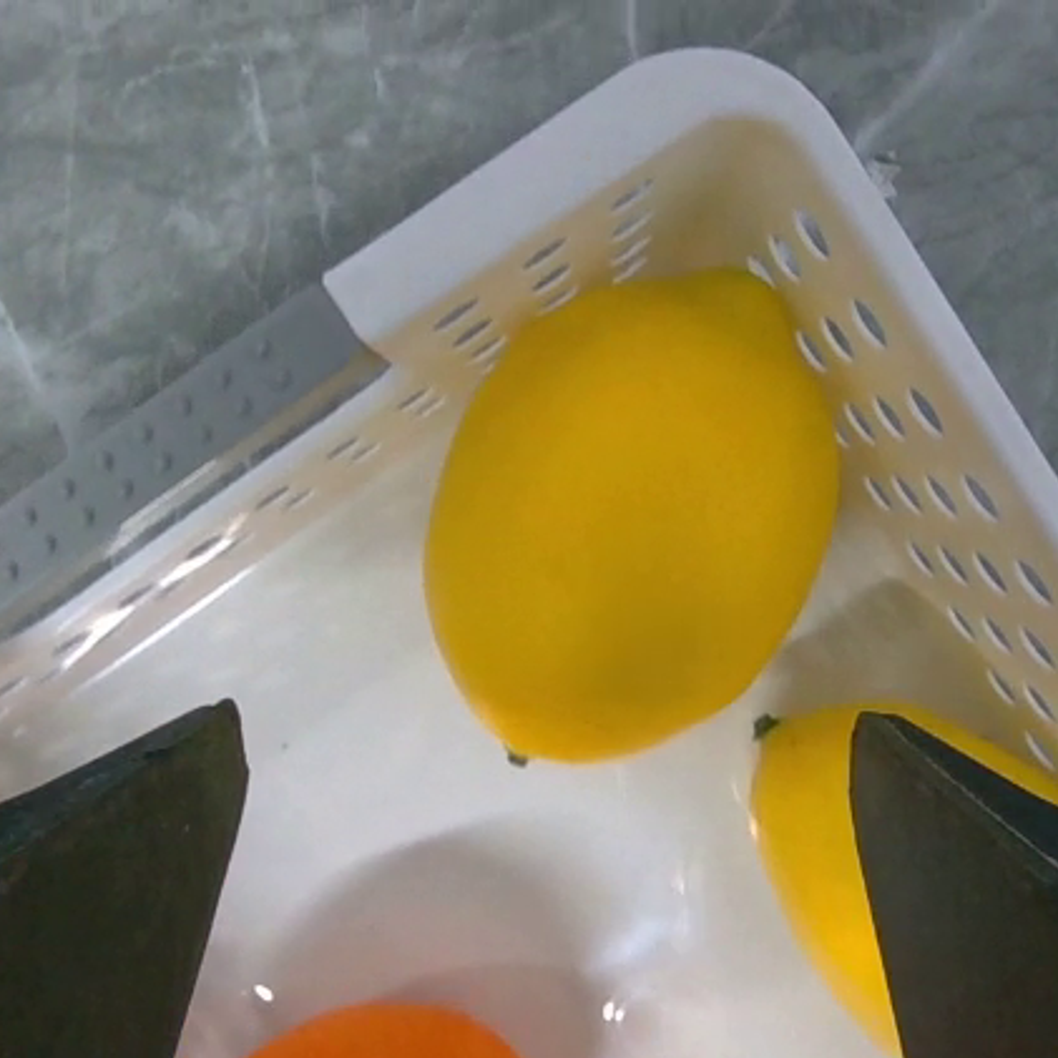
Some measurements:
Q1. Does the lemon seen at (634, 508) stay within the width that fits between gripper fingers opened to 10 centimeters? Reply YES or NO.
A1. YES

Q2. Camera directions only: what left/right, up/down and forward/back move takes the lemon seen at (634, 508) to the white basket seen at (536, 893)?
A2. 1.8 centimeters left, 7.7 centimeters down and 6.8 centimeters forward

